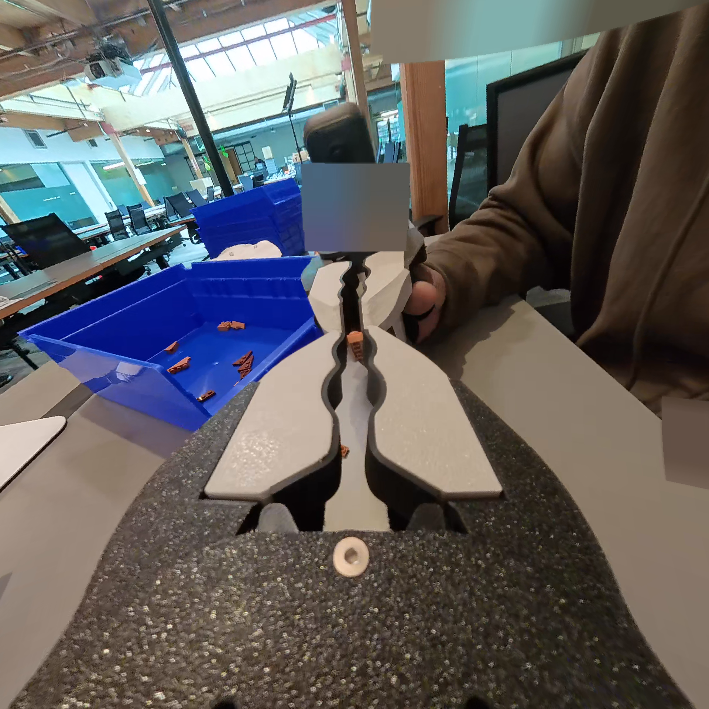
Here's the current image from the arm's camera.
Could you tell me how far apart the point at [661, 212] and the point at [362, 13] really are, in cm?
about 687.6 cm

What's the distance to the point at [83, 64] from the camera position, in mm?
about 4144 mm

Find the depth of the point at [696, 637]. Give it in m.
about 0.125 m

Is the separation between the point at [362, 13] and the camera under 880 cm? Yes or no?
yes

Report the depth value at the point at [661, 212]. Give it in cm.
about 22.1 cm

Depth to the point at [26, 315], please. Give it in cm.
about 153.4 cm

